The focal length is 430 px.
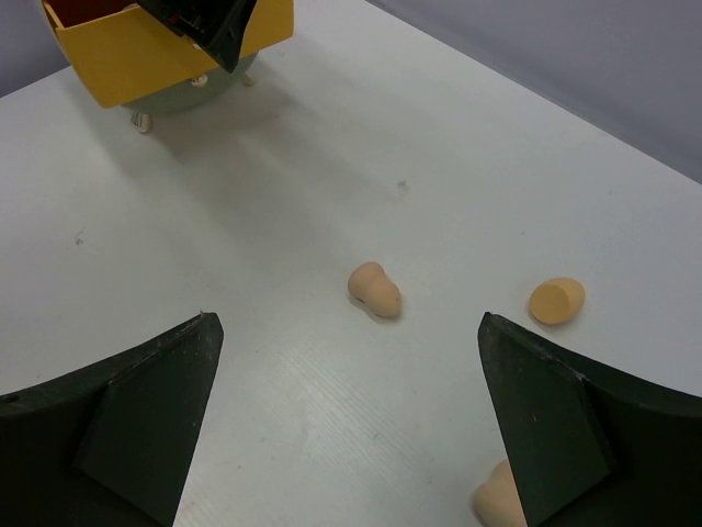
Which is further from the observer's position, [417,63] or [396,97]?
[417,63]

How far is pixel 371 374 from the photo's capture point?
38.2 cm

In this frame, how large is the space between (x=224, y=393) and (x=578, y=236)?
0.392 meters

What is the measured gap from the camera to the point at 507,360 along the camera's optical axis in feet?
0.394

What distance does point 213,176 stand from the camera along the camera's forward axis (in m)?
0.498

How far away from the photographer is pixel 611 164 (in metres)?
0.517

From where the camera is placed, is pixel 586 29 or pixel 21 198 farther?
pixel 586 29

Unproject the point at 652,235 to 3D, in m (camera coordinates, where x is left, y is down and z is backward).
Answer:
(-0.331, -0.029, -0.464)

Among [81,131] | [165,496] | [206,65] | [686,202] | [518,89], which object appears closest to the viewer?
[165,496]

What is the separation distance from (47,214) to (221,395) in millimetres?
292

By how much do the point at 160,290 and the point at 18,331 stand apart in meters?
0.131

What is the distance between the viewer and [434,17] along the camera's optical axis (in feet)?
2.259

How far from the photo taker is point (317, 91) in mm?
579

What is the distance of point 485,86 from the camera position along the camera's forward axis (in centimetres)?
58.9

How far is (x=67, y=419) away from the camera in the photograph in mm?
71

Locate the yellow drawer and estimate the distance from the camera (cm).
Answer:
(165,49), 41.8 cm

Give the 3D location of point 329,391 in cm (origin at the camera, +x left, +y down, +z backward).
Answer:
(1.5, 11.2, -37.4)

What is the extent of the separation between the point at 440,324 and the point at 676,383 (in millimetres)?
213
